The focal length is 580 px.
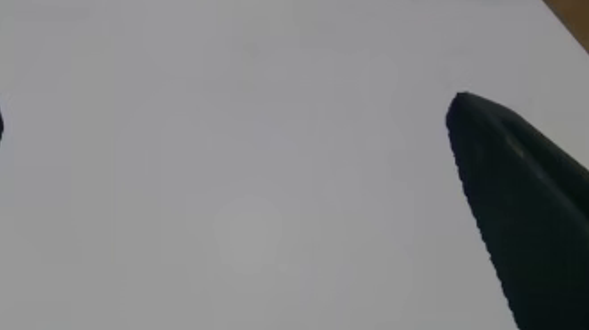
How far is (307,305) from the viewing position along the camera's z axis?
261 millimetres

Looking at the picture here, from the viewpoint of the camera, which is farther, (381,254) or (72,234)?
(381,254)

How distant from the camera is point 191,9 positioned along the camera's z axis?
1.345 ft

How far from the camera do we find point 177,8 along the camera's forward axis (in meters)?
0.41

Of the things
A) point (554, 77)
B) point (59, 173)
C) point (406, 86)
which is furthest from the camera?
point (554, 77)

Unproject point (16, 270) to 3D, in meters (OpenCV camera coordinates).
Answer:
(-0.121, 0.047, 0.239)

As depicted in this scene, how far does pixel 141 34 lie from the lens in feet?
1.24

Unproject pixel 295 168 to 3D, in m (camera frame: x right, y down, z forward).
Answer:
(-0.001, 0.002, 0.317)

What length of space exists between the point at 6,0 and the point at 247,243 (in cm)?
25.8

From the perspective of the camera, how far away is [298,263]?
27.5cm

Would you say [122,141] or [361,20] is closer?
[122,141]

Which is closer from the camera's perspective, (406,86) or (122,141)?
(122,141)

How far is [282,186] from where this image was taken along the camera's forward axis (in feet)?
1.00

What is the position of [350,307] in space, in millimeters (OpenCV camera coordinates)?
(23, 62, 265)

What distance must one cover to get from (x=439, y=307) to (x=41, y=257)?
178 mm

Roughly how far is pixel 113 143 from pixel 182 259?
3.26 inches

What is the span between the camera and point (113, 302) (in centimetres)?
23.9

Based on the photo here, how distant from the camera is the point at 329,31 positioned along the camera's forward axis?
41.8 cm

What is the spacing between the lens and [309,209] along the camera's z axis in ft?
0.98

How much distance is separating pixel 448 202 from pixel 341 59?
0.414 feet

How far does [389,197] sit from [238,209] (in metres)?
0.08

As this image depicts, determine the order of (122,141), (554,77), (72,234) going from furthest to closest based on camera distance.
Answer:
(554,77), (122,141), (72,234)

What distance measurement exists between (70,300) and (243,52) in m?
0.21
